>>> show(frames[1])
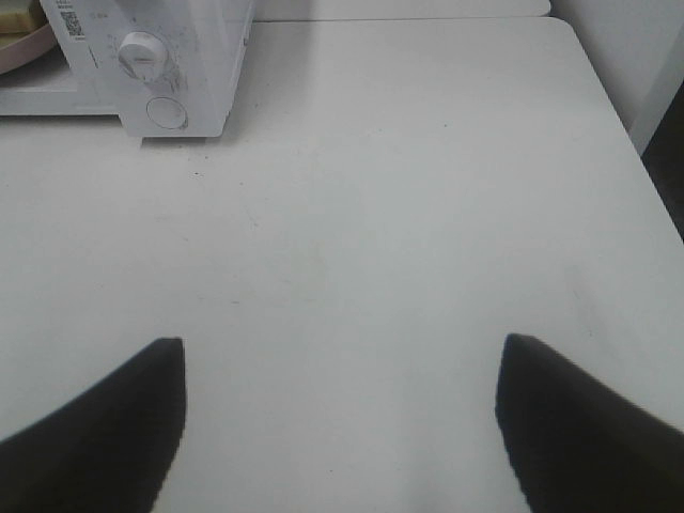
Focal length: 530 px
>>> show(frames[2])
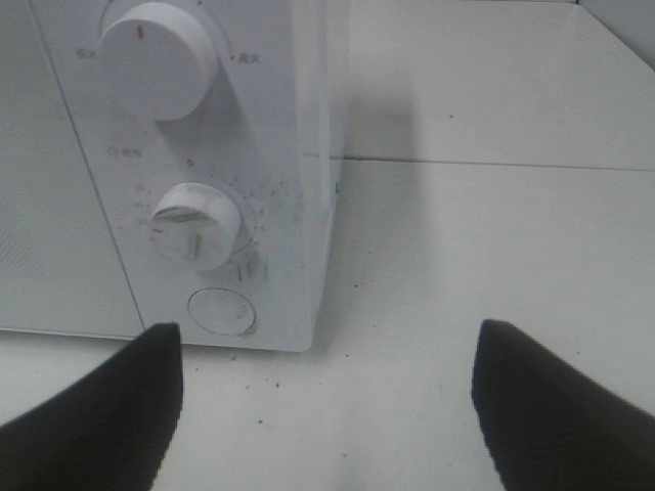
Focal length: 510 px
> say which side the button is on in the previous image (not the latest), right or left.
left
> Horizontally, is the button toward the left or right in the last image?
left
